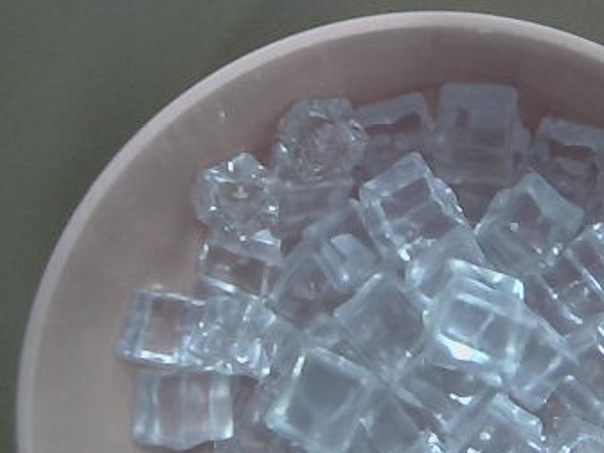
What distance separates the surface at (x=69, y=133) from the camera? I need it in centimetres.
Roughly 30.4 cm.
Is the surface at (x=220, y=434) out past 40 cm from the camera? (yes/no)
No.
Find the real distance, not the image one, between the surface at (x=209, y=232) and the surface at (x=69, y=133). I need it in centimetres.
Roughly 8.3 cm.
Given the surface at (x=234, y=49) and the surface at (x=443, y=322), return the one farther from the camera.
The surface at (x=234, y=49).
